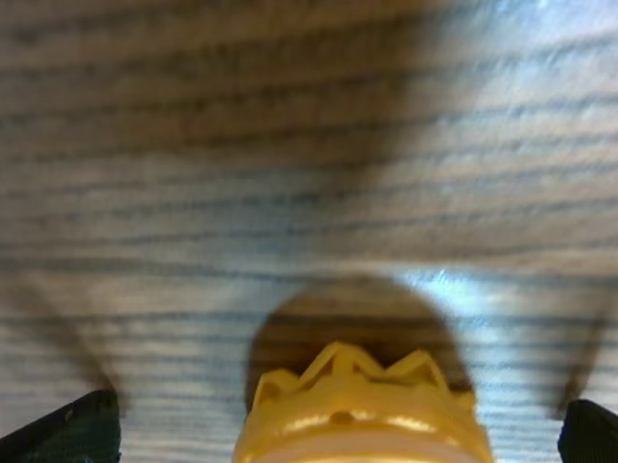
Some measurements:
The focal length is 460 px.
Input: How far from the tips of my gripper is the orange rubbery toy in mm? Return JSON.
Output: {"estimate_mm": 26}
